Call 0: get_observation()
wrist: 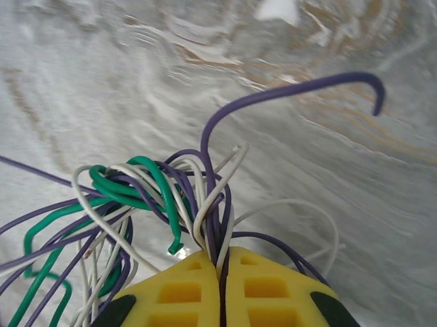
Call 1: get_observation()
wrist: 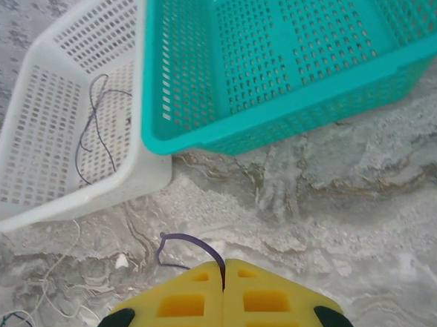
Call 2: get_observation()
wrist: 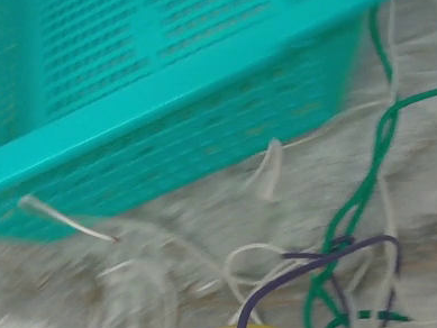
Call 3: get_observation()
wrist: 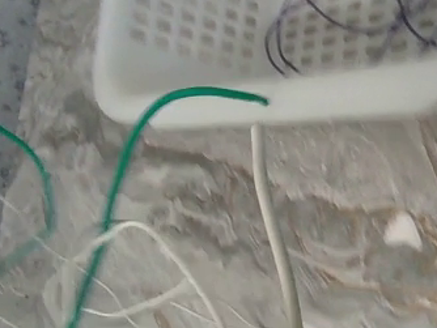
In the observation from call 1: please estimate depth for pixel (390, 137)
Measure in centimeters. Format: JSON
{"result_cm": 25.8}
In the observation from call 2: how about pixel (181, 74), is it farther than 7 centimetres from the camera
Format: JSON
{"result": true}
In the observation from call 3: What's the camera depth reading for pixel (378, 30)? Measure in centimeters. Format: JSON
{"result_cm": 27.4}
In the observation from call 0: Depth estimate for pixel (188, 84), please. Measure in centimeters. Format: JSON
{"result_cm": 14.6}
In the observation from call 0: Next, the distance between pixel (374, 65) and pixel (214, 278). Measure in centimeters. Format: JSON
{"result_cm": 10.5}
